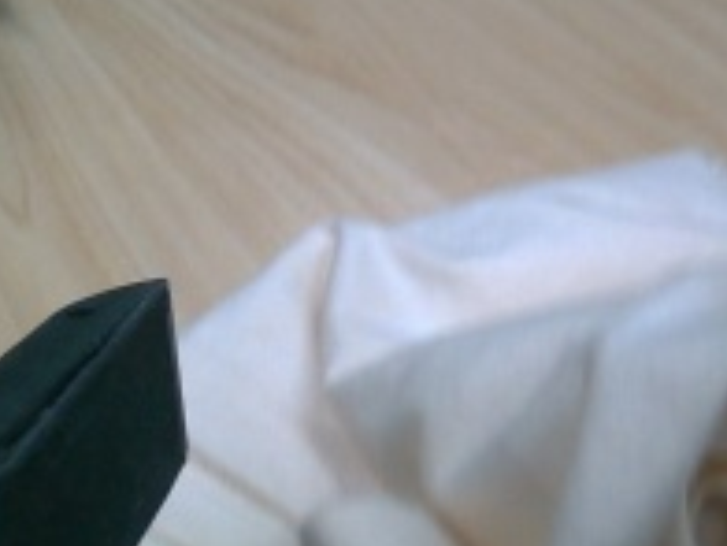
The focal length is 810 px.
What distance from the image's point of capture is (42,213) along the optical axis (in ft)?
0.834

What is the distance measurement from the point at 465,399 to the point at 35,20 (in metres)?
0.229

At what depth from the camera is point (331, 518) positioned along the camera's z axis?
189 mm

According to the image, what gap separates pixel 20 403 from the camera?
69 millimetres

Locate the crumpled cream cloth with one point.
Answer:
[591, 425]

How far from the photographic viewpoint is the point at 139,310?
85 millimetres

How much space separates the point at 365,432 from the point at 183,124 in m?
0.136

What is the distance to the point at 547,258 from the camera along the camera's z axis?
0.252 meters

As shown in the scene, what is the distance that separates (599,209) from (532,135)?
0.146 ft

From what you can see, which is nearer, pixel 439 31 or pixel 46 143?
pixel 46 143

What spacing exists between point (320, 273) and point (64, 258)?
0.074 metres

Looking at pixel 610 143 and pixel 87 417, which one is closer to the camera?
pixel 87 417

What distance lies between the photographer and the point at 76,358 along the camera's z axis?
7.6cm

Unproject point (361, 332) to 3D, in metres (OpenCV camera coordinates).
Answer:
(0.000, 0.016, 0.226)

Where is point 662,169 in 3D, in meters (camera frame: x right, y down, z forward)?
(0.111, -0.038, 0.287)

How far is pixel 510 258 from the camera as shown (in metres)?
0.250

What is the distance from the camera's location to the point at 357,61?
318 mm

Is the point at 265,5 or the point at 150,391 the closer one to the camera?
the point at 150,391
